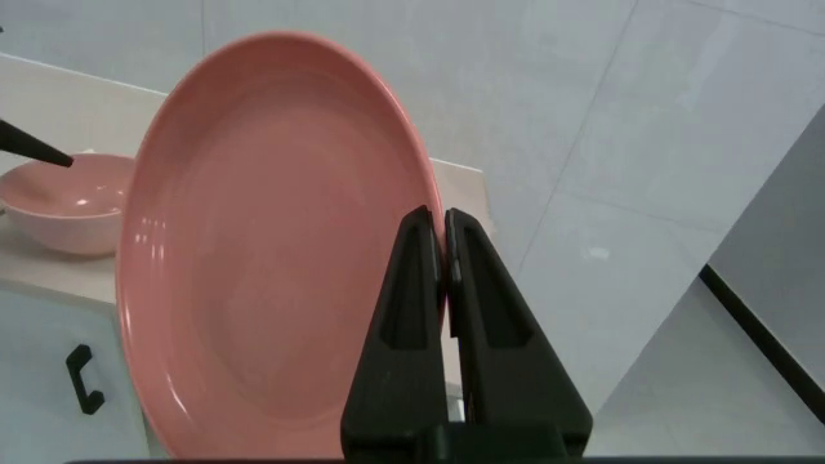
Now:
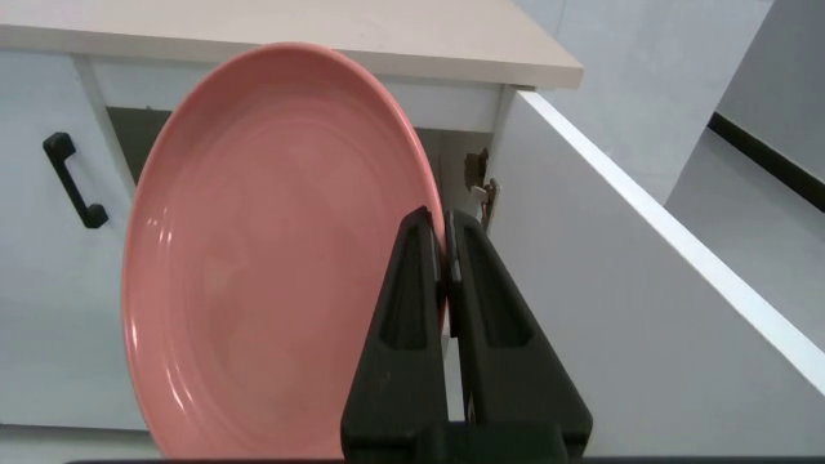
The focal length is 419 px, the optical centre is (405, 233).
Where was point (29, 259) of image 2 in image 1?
[27, 410]
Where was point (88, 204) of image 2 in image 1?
[89, 393]
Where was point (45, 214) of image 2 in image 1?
[52, 388]
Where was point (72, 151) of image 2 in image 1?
[89, 358]
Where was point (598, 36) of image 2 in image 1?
[581, 224]
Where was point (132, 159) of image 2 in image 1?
hidden
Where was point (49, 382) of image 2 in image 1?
out of view
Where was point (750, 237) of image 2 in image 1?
[714, 401]
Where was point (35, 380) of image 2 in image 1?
out of view
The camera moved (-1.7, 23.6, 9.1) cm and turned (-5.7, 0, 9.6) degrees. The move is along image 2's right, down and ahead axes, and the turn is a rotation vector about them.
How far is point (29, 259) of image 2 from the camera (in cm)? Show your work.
Match in image 1: (27, 410)
Lens distortion: small
With the camera's turn undone = (27, 410) rotated by (5.7, 0, -9.6) degrees = (73, 420)
Shift in y = 420 − 259 = 161 px
Pixels from centre = 420 − 233 = 187 px
Depth = (focal length × move down − pixels from centre × move ahead) / shift = (419 × 23.6 − 187 × 9.1) / 161 = (9888.4 − 1701.7) / 161 = 8186.7 / 161 = 50.8 cm
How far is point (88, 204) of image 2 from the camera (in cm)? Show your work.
Match in image 1: (89, 393)
Lens distortion: small
With the camera's turn undone = (89, 393) rotated by (5.7, 0, -9.6) degrees = (127, 395)
Shift in y = 395 − 204 = 191 px
Pixels from centre = 395 − 233 = 162 px
Depth = (focal length × move down − pixels from centre × move ahead) / shift = (419 × 23.6 − 162 × 9.1) / 191 = (9888.4 − 1474.2) / 191 = 8414.2 / 191 = 44.1 cm
